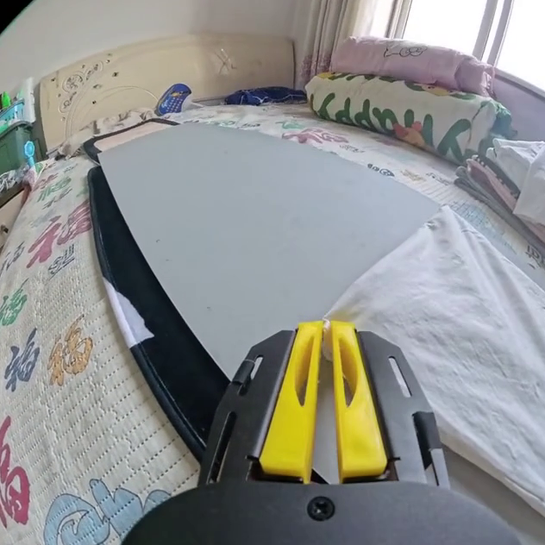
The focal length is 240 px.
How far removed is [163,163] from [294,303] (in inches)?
24.56

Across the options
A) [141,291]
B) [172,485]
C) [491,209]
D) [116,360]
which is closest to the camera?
[172,485]

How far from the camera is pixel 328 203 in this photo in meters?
0.415

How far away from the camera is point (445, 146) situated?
2.778 ft

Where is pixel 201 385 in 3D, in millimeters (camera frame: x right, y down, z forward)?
(-66, 95, 195)

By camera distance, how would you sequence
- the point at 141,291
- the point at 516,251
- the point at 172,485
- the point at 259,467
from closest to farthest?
the point at 259,467 < the point at 172,485 < the point at 141,291 < the point at 516,251

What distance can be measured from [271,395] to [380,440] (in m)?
0.040

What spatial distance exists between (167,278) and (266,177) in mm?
319

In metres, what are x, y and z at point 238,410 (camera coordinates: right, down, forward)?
(-0.013, 0.045, 0.073)

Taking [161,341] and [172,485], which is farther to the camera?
[161,341]

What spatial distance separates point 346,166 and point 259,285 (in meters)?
0.453

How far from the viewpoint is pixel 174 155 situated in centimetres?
69.7

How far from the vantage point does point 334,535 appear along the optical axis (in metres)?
0.029

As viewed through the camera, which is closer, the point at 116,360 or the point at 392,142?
the point at 116,360

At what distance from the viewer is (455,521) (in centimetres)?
2.3

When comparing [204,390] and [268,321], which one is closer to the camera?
[204,390]

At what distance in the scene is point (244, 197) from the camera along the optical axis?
0.437 metres

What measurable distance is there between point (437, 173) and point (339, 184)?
0.486 meters

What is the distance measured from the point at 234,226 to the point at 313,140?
0.583 metres

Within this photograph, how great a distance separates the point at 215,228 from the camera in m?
0.362

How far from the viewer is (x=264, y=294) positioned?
263mm

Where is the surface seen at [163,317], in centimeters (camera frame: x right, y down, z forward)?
(-11.9, 4.4, 25.0)

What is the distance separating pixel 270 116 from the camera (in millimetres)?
1248
